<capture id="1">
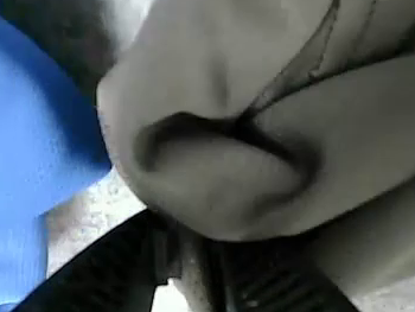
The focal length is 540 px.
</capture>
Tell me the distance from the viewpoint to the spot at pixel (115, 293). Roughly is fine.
The depth is 10 centimeters.
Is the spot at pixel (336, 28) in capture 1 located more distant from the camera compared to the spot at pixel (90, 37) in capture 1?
No
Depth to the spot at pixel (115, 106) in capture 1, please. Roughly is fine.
Maybe 10 centimeters.
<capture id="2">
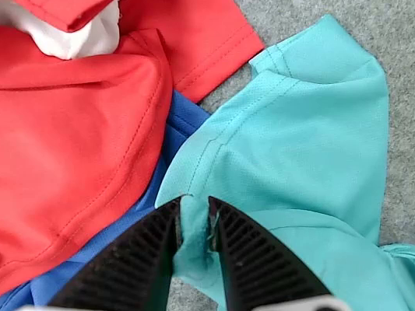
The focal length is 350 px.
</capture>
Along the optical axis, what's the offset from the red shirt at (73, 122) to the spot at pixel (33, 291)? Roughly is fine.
It's 4 centimeters farther away.
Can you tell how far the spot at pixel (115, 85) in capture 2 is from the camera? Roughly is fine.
I'd estimate 18 centimeters.
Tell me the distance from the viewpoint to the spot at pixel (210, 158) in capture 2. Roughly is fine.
That's 18 centimeters.
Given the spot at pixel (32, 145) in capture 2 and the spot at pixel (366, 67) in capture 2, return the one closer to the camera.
The spot at pixel (32, 145) in capture 2, it seems.
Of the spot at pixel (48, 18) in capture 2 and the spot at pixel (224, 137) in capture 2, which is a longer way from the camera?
It would be the spot at pixel (224, 137) in capture 2.
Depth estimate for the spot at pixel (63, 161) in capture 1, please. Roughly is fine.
11 centimeters or so.
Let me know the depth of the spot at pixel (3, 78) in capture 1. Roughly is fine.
10 centimeters from the camera.
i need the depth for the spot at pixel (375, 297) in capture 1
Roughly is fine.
The camera is 23 centimeters from the spot at pixel (375, 297) in capture 1.
